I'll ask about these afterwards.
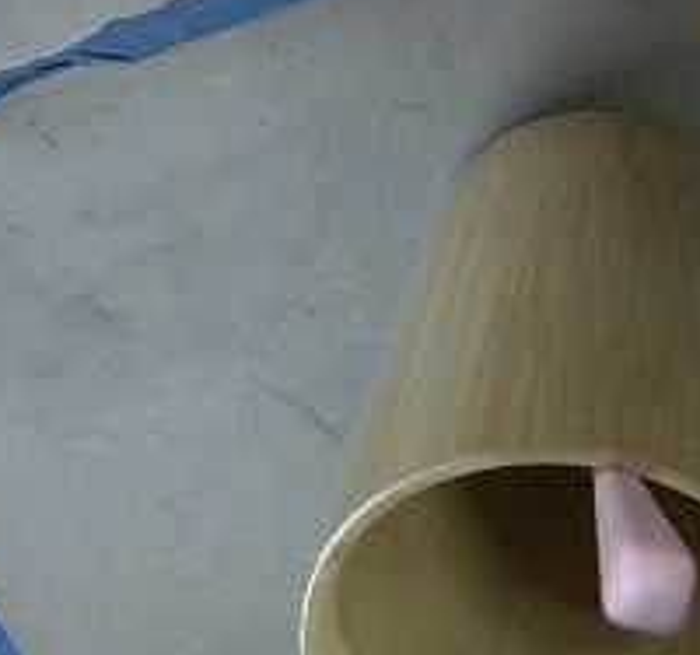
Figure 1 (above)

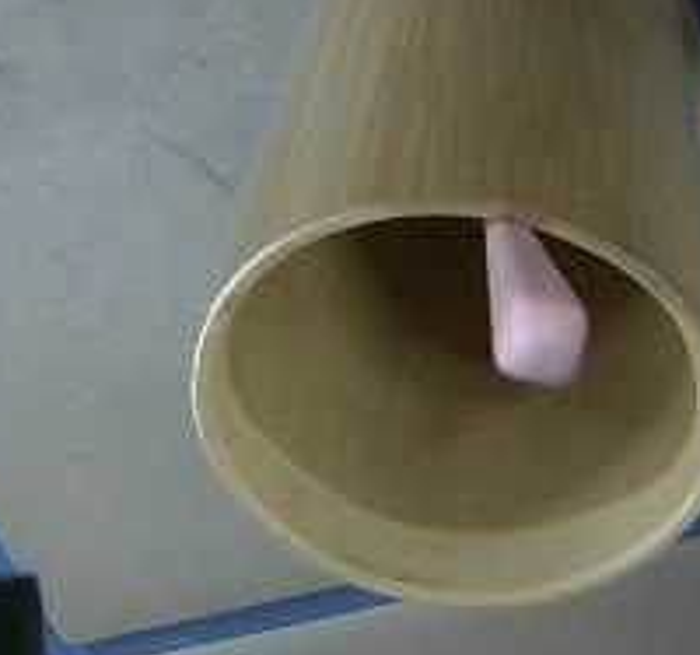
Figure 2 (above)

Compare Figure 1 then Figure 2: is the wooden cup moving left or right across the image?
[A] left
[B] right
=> [A]
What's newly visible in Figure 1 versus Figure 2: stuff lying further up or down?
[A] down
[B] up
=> [B]
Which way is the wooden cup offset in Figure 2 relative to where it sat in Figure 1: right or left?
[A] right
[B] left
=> [B]
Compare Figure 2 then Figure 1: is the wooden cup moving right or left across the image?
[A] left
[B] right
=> [B]
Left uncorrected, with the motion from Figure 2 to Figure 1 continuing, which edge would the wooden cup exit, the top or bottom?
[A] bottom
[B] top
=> [A]
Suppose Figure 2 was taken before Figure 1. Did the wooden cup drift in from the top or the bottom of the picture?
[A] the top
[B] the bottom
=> [A]
